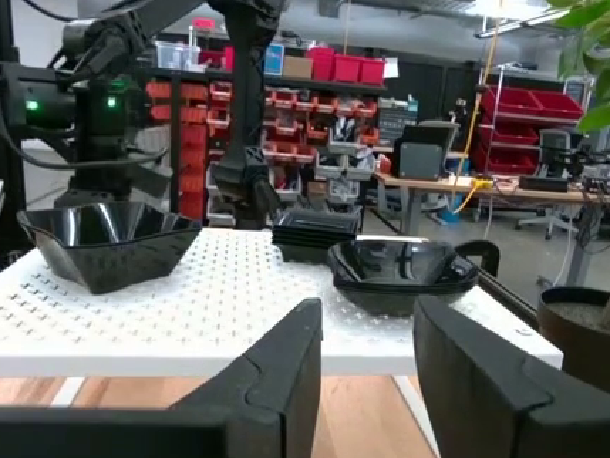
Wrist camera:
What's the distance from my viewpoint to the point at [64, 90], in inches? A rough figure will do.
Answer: 20 inches
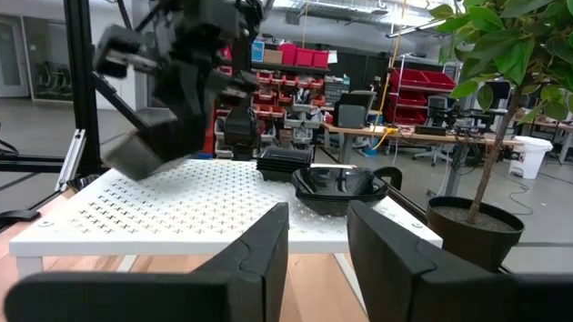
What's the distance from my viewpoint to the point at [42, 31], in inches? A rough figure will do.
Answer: 150 inches
